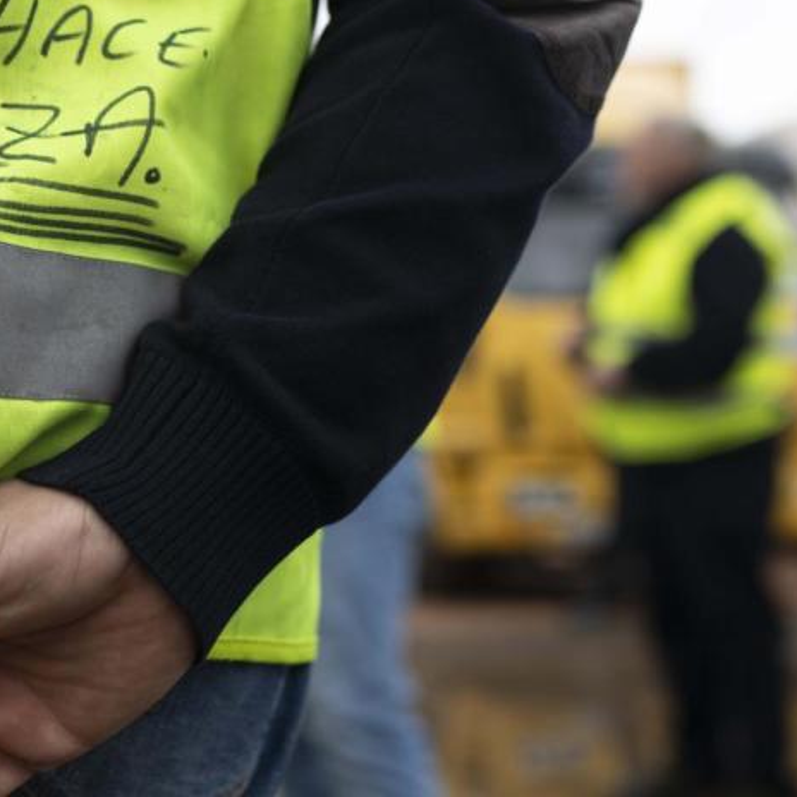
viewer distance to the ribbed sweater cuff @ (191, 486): 1.22 metres
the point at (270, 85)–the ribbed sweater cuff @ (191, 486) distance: 0.21 metres
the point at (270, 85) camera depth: 1.33 metres
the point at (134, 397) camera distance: 1.24 metres
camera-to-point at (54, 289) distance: 1.25 metres
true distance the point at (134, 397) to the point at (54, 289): 0.06 metres
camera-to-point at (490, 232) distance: 1.28 metres
